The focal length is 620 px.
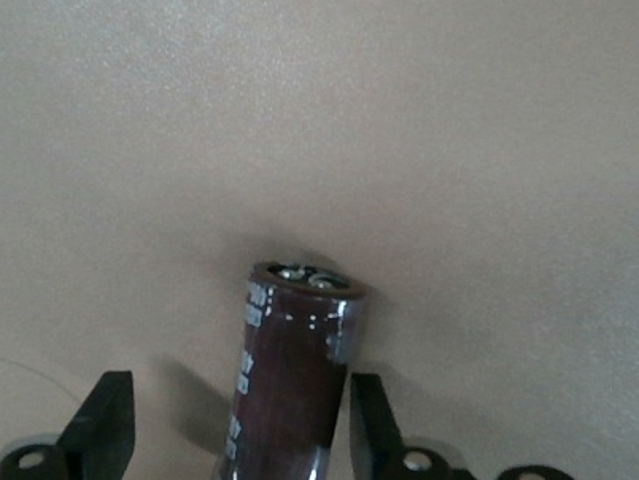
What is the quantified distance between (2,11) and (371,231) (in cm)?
11.9

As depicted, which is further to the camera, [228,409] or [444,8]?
[228,409]

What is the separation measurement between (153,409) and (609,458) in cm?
12.3

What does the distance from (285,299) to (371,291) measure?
1.33 inches

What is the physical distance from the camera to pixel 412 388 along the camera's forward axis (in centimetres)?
17.1

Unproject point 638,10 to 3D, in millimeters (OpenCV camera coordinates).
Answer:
(79, -57, 153)

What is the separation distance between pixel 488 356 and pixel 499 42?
8.2 centimetres

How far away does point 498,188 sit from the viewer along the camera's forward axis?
162mm

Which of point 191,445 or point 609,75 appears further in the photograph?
point 191,445

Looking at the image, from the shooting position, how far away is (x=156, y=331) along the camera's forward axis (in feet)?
0.567

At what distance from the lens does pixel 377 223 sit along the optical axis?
165 mm

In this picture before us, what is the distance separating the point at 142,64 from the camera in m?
0.162

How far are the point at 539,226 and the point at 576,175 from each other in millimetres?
16

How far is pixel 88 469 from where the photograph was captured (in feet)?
0.410

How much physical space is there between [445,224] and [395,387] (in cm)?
4.6

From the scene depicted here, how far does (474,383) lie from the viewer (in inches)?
6.68

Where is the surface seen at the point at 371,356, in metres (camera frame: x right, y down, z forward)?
(0.014, 0.031, 0.170)

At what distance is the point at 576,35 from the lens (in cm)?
15.5

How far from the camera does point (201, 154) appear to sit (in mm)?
165

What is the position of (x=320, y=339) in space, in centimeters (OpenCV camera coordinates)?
(0.0, 2.2, 14.3)
